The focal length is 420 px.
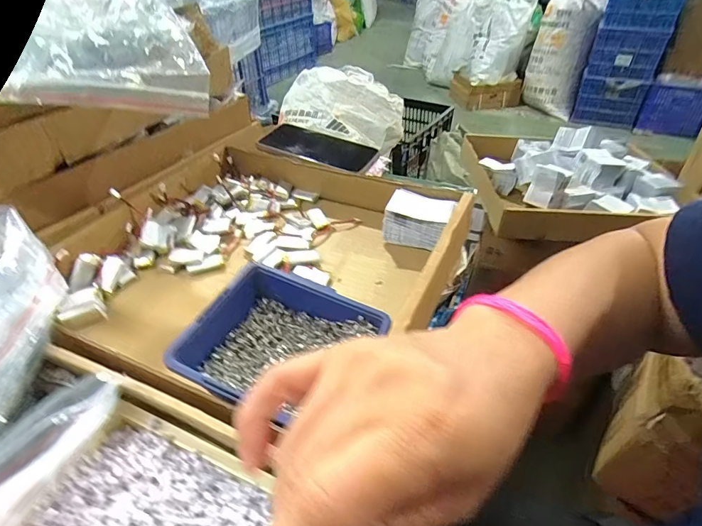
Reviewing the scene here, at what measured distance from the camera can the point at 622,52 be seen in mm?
2301

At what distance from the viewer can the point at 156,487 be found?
0.897ft

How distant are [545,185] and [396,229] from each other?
43.3 centimetres

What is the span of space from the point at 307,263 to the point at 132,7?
0.332 meters

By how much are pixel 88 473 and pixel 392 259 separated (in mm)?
334

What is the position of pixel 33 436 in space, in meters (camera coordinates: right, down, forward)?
(-0.200, 0.109, 0.261)

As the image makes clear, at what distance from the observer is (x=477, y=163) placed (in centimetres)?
84.4

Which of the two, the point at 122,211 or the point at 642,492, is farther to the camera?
the point at 642,492

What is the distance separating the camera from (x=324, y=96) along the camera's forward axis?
1.250 meters

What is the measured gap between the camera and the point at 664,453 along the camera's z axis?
0.549 m

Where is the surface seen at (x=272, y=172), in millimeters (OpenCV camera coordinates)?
(-114, -132, 603)

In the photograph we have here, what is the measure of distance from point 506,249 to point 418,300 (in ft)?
1.702

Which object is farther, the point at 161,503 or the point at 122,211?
the point at 122,211

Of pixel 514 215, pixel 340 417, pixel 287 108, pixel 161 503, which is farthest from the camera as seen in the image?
pixel 287 108

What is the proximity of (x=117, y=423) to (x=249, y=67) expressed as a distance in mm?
1655

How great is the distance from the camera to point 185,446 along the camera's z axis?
291 mm

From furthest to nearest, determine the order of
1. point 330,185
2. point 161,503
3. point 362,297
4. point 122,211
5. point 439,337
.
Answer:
point 330,185 > point 122,211 > point 362,297 > point 161,503 > point 439,337

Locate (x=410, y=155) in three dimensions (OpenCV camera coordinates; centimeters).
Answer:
(22.5, -40.7, 157.5)

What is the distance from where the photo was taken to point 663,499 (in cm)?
58.3

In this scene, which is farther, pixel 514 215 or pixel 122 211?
pixel 514 215

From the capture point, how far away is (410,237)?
1.596 feet

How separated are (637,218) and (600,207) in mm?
61

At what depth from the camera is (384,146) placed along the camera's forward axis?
4.449 feet
